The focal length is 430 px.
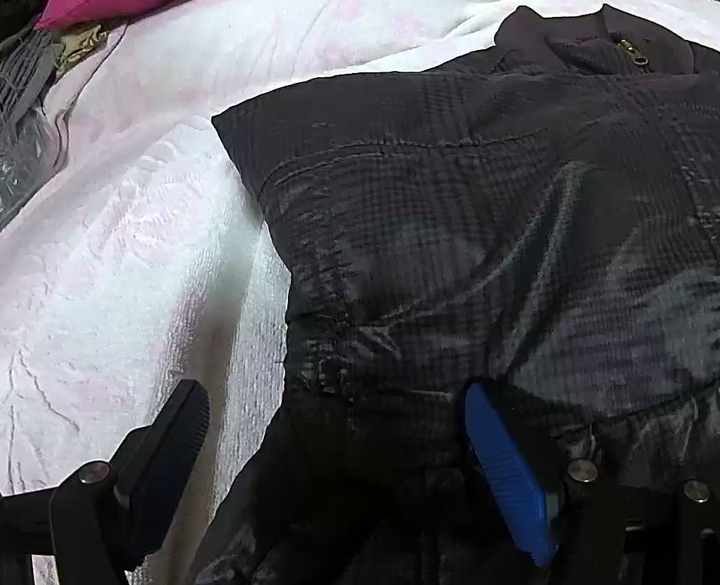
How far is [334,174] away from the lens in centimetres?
15.0

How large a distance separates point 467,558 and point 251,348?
0.11 meters

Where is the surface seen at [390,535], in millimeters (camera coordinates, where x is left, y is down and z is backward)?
(-9, 66, -104)

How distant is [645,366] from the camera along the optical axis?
0.10 meters

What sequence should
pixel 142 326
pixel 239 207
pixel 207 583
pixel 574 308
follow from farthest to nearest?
pixel 239 207 > pixel 142 326 > pixel 574 308 > pixel 207 583

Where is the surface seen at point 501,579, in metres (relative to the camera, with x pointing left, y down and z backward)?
(-0.038, 0.075, -0.091)

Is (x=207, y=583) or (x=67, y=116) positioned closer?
(x=207, y=583)

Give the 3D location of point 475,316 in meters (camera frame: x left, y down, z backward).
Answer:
(-0.033, 0.007, -0.120)

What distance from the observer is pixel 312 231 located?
0.470 ft

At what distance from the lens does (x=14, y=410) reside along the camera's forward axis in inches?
6.91

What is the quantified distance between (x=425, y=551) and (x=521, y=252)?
0.09 meters

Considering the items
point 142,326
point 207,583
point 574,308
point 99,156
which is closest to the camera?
point 207,583

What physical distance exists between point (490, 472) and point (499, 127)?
11.9 centimetres

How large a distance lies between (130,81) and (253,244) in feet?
1.07

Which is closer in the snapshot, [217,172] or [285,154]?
[285,154]

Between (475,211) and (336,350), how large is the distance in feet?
0.20

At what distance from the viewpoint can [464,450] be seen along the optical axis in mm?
111

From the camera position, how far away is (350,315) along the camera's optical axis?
0.421 feet

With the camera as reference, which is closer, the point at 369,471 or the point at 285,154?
the point at 369,471

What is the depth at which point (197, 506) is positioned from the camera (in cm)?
13.1

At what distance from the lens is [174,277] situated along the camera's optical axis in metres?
0.20

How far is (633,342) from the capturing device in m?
0.11

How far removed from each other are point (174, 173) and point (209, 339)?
0.510 ft
